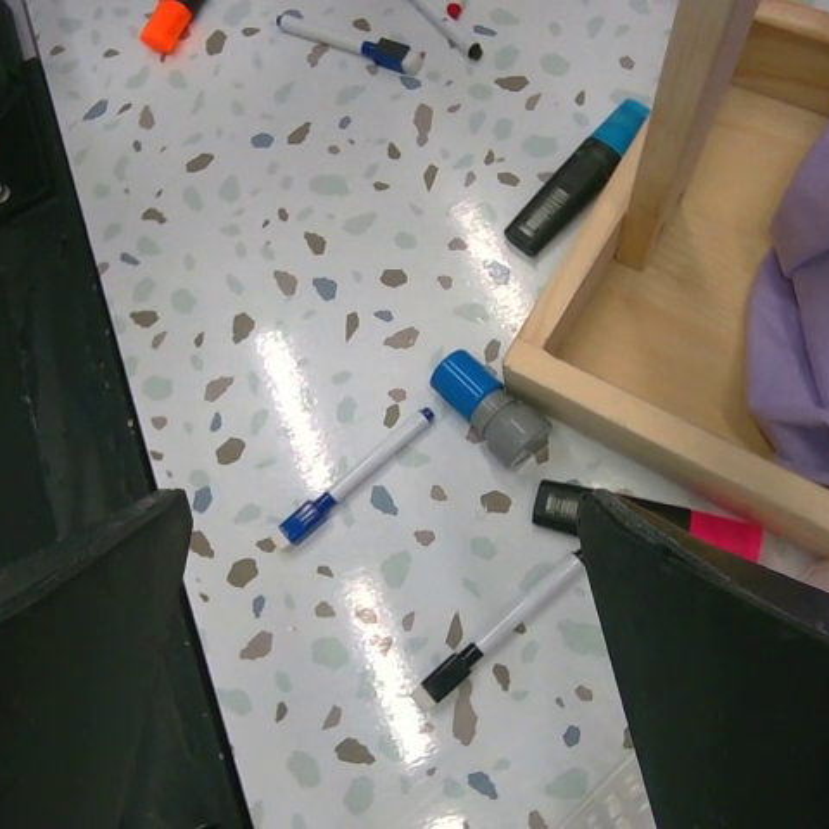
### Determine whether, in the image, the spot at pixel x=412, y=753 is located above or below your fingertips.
Below

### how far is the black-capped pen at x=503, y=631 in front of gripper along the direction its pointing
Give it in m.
About 0.056 m

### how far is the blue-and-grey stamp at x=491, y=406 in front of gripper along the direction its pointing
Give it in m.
About 0.146 m

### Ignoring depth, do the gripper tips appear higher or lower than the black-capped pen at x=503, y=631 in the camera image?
Higher

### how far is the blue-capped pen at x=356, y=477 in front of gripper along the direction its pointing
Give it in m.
About 0.135 m

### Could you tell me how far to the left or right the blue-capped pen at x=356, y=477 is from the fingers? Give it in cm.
Left: 1.5 cm

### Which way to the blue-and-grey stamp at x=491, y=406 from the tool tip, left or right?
Right

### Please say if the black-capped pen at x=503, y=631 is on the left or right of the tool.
Right

